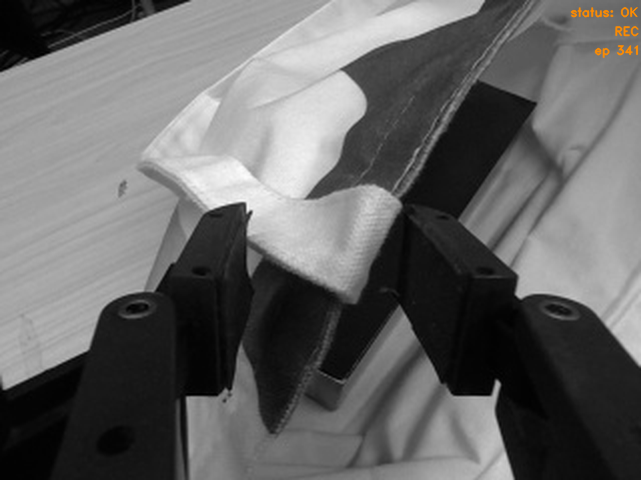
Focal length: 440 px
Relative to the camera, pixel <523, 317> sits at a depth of seven centimetres.
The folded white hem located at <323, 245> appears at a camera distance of ten centimetres.
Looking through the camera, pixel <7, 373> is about twenty-two centimetres away.
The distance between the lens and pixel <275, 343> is thirteen centimetres.
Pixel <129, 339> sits six centimetres from the camera.
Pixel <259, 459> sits eighteen centimetres from the camera.
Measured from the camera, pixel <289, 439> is nineteen centimetres away.
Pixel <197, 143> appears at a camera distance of twenty centimetres.
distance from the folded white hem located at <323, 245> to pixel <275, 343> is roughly four centimetres
